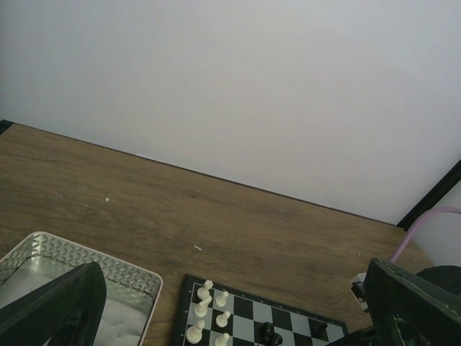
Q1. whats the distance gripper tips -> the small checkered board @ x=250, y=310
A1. About 36.1 cm.

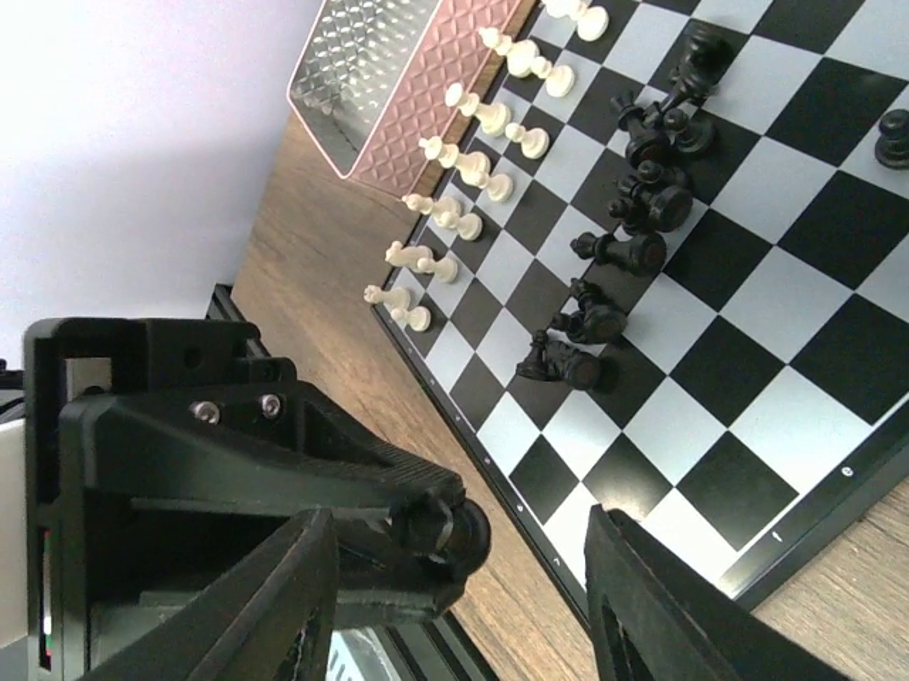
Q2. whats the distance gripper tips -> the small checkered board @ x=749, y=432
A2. About 15.2 cm.

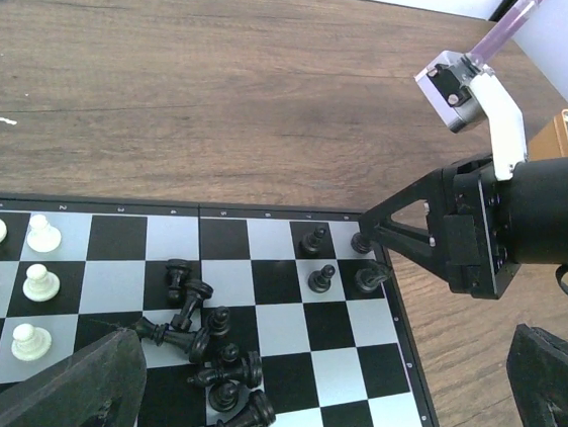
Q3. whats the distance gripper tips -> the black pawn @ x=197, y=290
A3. About 15.0 cm.

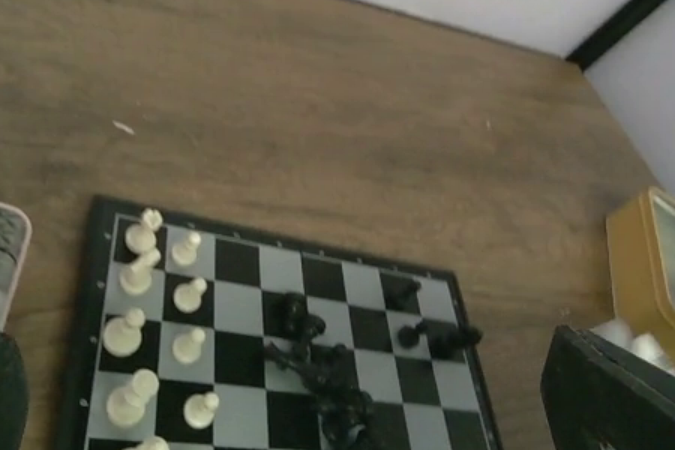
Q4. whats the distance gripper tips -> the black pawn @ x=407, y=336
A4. About 32.6 cm.

